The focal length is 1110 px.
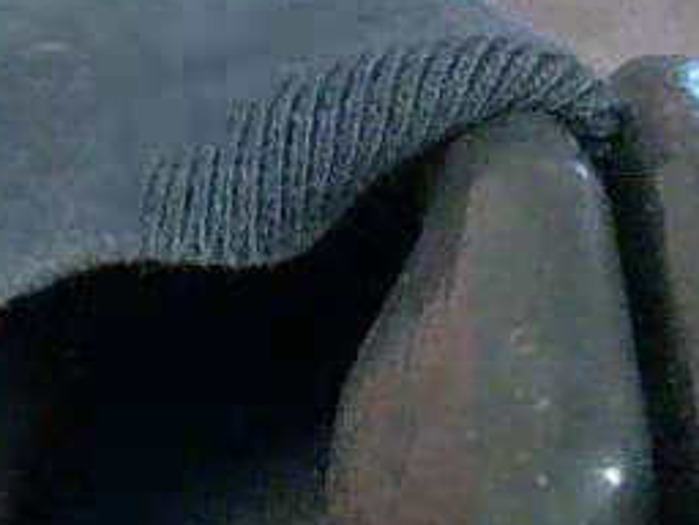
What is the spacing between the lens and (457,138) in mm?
75

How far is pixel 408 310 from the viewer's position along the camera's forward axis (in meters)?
0.063

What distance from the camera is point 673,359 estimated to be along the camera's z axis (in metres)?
0.059

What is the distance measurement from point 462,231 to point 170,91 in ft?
0.091

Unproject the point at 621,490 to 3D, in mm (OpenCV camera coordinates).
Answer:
(13, 11, 53)

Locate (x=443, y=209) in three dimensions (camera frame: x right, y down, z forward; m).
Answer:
(0.006, -0.003, 0.068)

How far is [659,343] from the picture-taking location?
0.061 metres

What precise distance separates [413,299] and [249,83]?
2.3cm

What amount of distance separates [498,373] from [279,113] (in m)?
0.028

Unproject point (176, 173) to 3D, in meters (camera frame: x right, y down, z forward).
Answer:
(-0.012, -0.006, 0.077)

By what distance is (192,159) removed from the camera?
3.02 inches

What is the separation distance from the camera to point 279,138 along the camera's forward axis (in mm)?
75

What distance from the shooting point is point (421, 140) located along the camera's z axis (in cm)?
7.5

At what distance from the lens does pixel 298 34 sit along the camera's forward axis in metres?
0.080

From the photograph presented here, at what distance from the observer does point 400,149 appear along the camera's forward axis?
75mm
